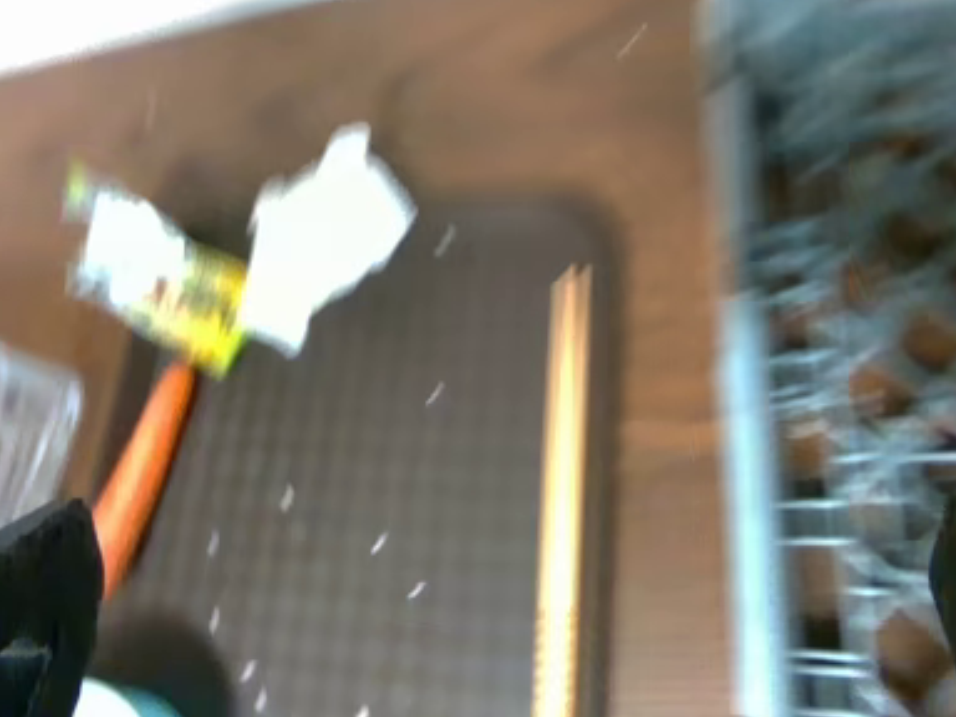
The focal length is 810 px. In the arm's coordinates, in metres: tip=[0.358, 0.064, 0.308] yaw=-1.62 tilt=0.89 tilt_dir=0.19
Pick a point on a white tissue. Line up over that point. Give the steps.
White tissue: pixel (334, 217)
Going straight down, the gripper lands at: (721, 619)
Error right in the image: about -0.198 m
Error up in the image: about 0.214 m
Image right, in the arm's axes = (cos(yaw), sin(yaw)) = (cos(-1.62), sin(-1.62)) = (-0.049, -0.999)
Image up, in the arm's axes = (-sin(yaw), cos(yaw)) = (0.999, -0.049)
Move = error right * image right + error up * image up = -0.198 * (-0.049, -0.999) + 0.214 * (0.999, -0.049) = (0.223, 0.187) m
Target = tip + move = (0.358, 0.064) + (0.223, 0.187) = (0.581, 0.251) m
Length of the move = sqrt(0.223^2 + 0.187^2) = 0.291 m
Already lined up (within 0.02 m)? 0.291 >= 0.02, so no
